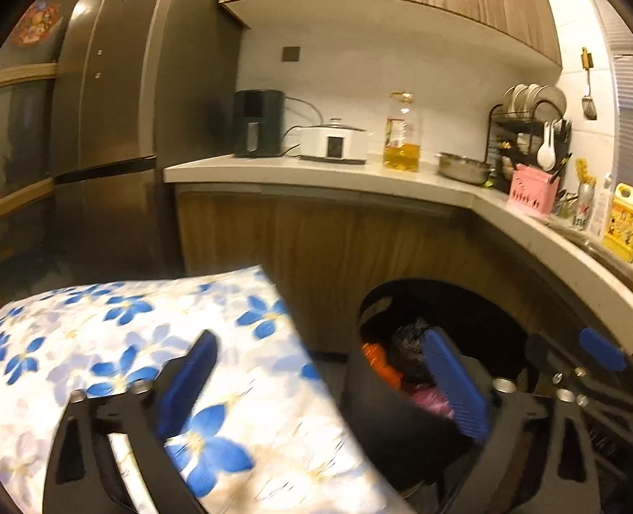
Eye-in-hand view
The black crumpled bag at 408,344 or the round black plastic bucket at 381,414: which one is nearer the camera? the round black plastic bucket
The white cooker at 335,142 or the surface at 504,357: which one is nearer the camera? the surface at 504,357
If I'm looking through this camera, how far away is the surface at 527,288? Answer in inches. 15.4 inches
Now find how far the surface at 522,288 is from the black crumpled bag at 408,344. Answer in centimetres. 32.7 centimetres
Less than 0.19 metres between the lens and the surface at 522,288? no
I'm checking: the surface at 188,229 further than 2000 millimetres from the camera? no
